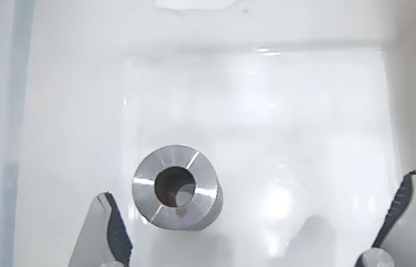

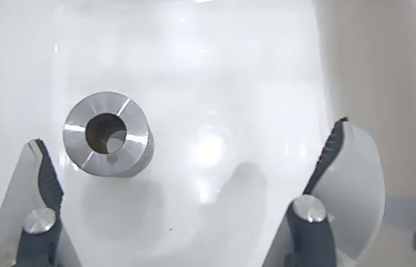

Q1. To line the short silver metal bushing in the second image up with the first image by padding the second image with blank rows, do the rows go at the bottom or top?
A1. top

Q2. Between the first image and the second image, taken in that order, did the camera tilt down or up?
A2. down

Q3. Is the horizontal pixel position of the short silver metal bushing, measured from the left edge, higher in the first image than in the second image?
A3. yes

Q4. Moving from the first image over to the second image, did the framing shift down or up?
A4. down

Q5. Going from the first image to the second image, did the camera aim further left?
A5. no

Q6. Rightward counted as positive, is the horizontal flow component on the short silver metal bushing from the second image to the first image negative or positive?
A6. positive

